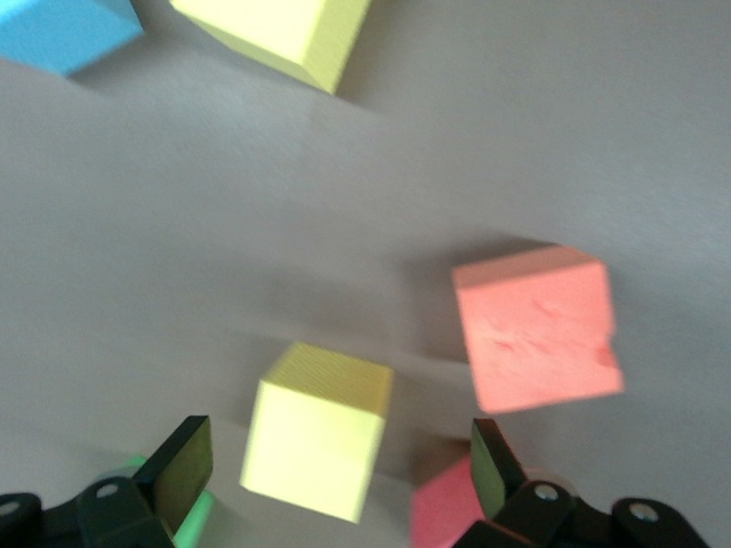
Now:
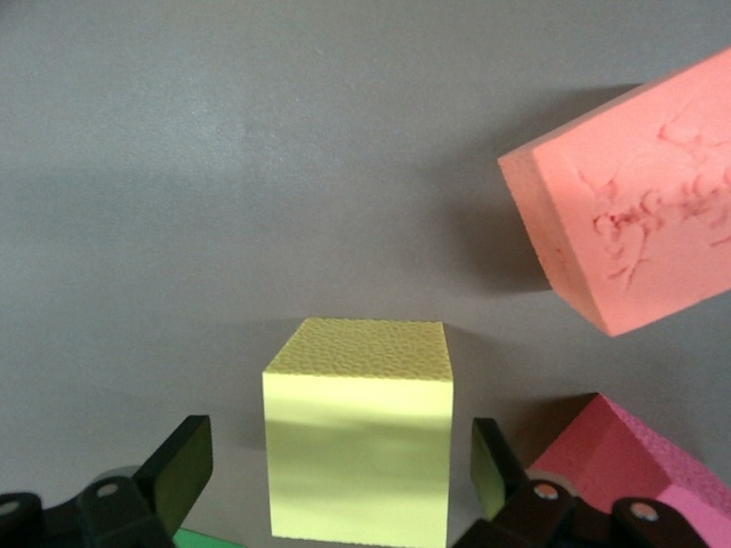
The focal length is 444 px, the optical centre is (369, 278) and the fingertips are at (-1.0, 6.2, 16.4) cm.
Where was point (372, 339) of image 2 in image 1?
[340, 372]
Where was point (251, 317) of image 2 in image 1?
[258, 332]
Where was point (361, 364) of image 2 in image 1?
[324, 389]
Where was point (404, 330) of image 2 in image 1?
[363, 369]
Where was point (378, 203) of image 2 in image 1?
[367, 278]
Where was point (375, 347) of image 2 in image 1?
[340, 379]
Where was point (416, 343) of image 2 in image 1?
[368, 382]
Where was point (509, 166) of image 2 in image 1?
[456, 281]
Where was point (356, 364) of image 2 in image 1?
[325, 390]
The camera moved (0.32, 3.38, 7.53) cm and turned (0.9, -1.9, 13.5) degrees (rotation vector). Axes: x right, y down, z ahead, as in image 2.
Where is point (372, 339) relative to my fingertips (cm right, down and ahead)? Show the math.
In image 1: (340, 372)
Lens distortion: small
With the camera's turn undone = (340, 372) rotated by (-0.9, 1.9, -13.5) degrees = (378, 382)
Disparity in y = 382 - 339 = 43 px
Pixels from centre = 382 - 278 = 104 px
Depth = (focal length * move down - pixels from centre * move ahead) / disparity = (444 * 3.38 - 104 * 7.53) / 43 = (1500.72 - 783.12) / 43 = 717.6 / 43 = 16.7 cm
Right of the camera = (x - centre x) * depth / focal length = (372 - 369) * 16.7 / 444 = 0.1 cm
Down from the camera = (y - centre y) * depth / focal length = (339 - 278) * 16.7 / 444 = 2.3 cm
From the fingertips = (right, down, depth) - fingertips = (0.1, 2.3, 16.7) - (-1.0, 6.2, 16.4) = (1.1, -3.9, 0.3) cm
Is that point where the fingertips would close? no
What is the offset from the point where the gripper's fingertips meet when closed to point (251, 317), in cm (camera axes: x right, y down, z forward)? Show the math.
In image 1: (258, 332)
Lens distortion: small
With the camera's turn undone = (258, 332) rotated by (-0.9, 1.9, -13.5) degrees = (289, 361)
Disparity in y = 361 - 317 = 44 px
Pixels from centre = 361 - 278 = 83 px
Depth = (focal length * move down - pixels from centre * move ahead) / disparity = (444 * 3.38 - 83 * 7.53) / 44 = (1500.72 - 624.99) / 44 = 875.73 / 44 = 19.9 cm
Right of the camera = (x - centre x) * depth / focal length = (251 - 369) * 19.9 / 444 = -5.3 cm
Down from the camera = (y - centre y) * depth / focal length = (317 - 278) * 19.9 / 444 = 1.7 cm
From the fingertips = (right, down, depth) - fingertips = (-5.3, 1.7, 19.9) - (-1.0, 6.2, 16.4) = (-4.3, -4.5, 3.5) cm
Is that point where the fingertips would close? no
